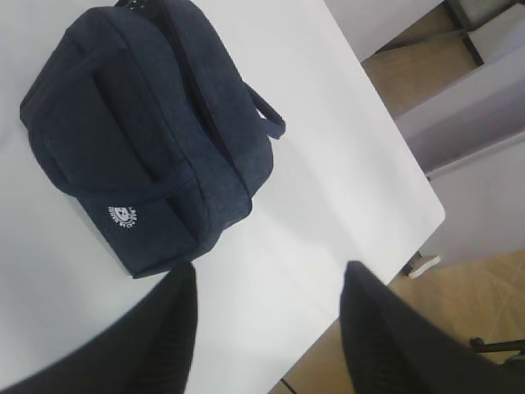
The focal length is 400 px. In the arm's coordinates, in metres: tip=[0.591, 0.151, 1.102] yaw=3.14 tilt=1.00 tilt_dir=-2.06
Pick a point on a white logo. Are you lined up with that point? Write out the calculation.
White logo: at (124, 217)
Where the gripper would land if it went straight down: (42, 355)
Gap right in the picture ≈ 0.027 m
Gap up in the picture ≈ 0.113 m
Picture right, in the arm's axes = (cos(yaw), sin(yaw)) = (cos(3.14), sin(3.14)) = (-1.000, 0.002)
Picture up, in the arm's axes = (-sin(yaw), cos(yaw)) = (-0.002, -1.000)
Move = gap right × picture right + gap up × picture up = 0.027 × (-1.000, 0.002) + 0.113 × (-0.002, -1.000) = (-0.027, -0.113) m
Goal = tip + move = (0.591, 0.151) + (-0.027, -0.113) = (0.564, 0.038) m
Length of the move = √((-0.027)² + (-0.113)²) = 0.116 m
Lined up (within 0.02 m)? 0.116 ≥ 0.02, so no
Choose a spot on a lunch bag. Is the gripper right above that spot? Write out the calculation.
Lunch bag: at (140, 132)
Where the gripper would land if it went straight down: (42, 355)
Gap right in the picture ≈ 0.006 m
Gap up in the picture ≈ 0.154 m
Picture right, in the arm's axes = (cos(yaw), sin(yaw)) = (cos(3.14), sin(3.14)) = (-1.000, 0.002)
Picture up, in the arm's axes = (-sin(yaw), cos(yaw)) = (-0.002, -1.000)
Move = gap right × picture right + gap up × picture up = 0.006 × (-1.000, 0.002) + 0.154 × (-0.002, -1.000) = (-0.006, -0.154) m
Goal = tip + move = (0.591, 0.151) + (-0.006, -0.154) = (0.585, -0.003) m
Length of the move = √((-0.006)² + (-0.154)²) = 0.154 m
Lined up (within 0.02 m)? 0.154 ≥ 0.02, so no
